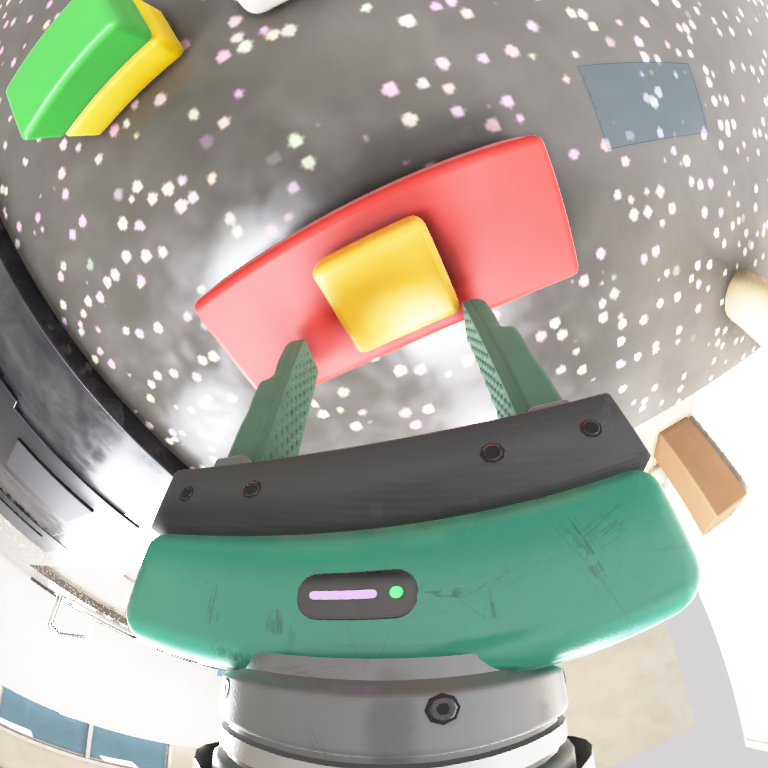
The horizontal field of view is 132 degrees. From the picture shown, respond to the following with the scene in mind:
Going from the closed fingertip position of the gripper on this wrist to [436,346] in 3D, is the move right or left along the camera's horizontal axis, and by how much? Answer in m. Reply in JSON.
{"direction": "right", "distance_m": 0.034}

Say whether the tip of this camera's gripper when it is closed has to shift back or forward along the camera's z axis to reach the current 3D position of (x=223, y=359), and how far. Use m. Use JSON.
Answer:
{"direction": "forward", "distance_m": 0.067}

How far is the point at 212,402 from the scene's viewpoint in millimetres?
240

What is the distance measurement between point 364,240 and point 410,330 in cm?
4.3

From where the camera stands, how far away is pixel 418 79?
0.403 feet

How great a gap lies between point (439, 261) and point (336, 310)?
0.154ft

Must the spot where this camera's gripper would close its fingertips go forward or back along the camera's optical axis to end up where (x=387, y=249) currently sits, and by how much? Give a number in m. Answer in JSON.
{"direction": "back", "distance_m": 0.030}

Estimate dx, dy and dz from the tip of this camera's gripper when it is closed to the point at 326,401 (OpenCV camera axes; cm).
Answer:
(-4.3, 3.4, 9.1)

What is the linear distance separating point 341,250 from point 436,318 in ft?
0.16

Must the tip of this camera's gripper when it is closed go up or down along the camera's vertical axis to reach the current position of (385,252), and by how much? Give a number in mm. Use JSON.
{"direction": "up", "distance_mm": 29}

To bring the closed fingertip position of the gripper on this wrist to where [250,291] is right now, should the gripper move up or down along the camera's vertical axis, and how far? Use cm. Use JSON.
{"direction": "up", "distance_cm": 2.3}

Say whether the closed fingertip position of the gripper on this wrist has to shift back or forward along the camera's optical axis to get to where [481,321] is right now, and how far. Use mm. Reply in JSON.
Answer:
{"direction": "back", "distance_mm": 29}

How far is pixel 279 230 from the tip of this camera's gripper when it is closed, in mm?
93

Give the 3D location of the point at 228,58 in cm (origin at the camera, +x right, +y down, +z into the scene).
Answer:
(-8.6, -18.0, 10.5)

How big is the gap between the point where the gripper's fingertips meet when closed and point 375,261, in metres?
0.04

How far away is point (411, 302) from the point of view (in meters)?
0.13

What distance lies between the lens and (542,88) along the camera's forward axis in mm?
121

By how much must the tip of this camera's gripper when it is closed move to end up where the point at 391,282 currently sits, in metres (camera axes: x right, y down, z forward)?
(0.002, -0.019, -0.022)

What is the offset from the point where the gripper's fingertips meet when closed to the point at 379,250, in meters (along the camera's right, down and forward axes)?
(-0.003, -0.030, -0.030)

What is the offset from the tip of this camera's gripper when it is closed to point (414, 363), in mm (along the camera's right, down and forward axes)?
(20, 7, 75)
